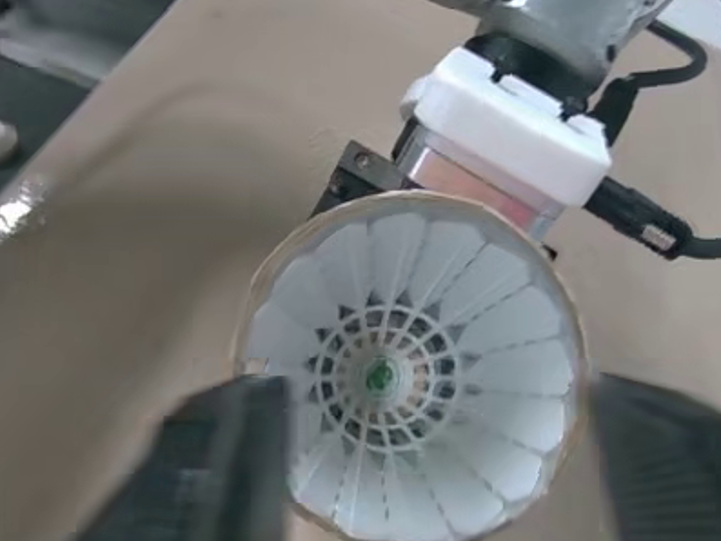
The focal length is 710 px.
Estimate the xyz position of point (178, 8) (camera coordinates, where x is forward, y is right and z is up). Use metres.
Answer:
(0.408, -0.101, 0.146)

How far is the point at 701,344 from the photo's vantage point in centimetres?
35.1

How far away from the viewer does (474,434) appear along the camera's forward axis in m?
0.138

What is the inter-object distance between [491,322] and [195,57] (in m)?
0.297

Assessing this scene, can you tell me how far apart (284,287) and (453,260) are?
3.3 centimetres

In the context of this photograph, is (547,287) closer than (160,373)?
Yes

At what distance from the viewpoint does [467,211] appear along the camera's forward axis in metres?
0.133

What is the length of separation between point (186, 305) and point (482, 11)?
0.153 m

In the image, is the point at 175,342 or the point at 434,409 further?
the point at 175,342

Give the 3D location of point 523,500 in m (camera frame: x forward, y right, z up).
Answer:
(0.126, 0.030, -0.042)

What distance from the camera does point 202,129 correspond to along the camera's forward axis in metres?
0.349

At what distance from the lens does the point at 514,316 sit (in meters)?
0.135

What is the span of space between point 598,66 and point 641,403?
15.3 centimetres

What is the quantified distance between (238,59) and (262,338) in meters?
0.287

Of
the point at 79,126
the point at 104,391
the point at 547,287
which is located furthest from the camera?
the point at 79,126

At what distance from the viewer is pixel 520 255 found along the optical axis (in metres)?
0.133

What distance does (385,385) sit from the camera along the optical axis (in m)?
0.144

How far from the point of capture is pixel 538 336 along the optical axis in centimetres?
13.2

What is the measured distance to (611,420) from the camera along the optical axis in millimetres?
93

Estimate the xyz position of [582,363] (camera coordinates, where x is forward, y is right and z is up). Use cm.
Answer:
(12.6, 4.0, -1.7)

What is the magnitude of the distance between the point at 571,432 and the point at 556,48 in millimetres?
125

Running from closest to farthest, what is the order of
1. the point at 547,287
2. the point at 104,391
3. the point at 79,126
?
the point at 547,287 < the point at 104,391 < the point at 79,126

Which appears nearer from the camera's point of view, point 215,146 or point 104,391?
point 104,391
